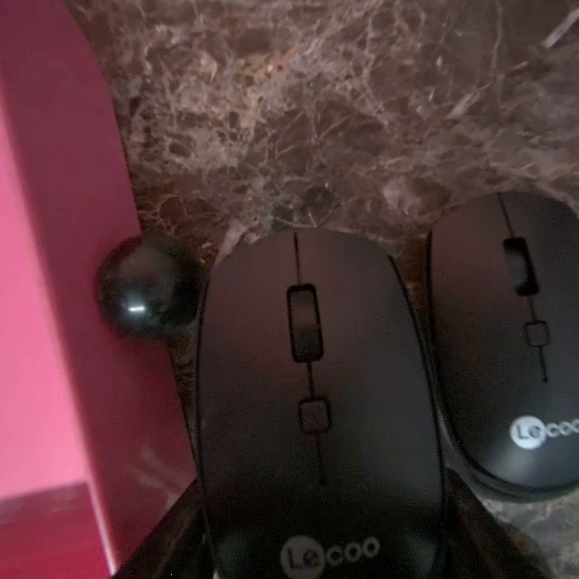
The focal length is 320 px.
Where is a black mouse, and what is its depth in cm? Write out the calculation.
Pixel: (320, 447)
Edge pixels: (196, 410), (432, 401)
Size in pixels = √((432 − 196)² + (410 − 401)²) = 236 px
Physical size ≈ 5.5 cm
Distance from the camera = focal length × physical size / size in pixels = 320 × 5.5 / 236 = 7.5 cm
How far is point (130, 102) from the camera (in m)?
0.121
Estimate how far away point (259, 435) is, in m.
0.072
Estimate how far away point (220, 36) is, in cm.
11.8
